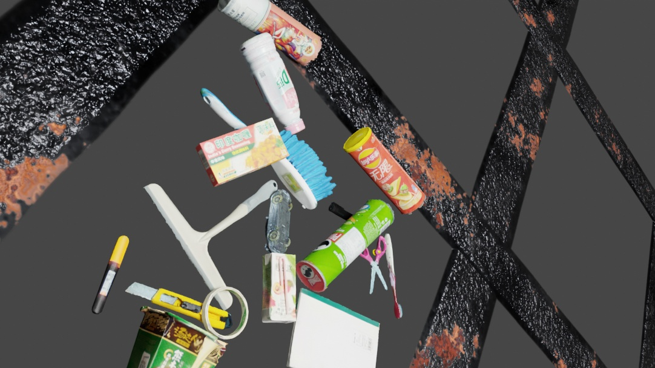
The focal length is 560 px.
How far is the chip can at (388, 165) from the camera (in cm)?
123.0
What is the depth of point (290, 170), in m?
1.026
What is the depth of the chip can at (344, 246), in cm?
109.3
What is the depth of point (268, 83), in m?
1.050
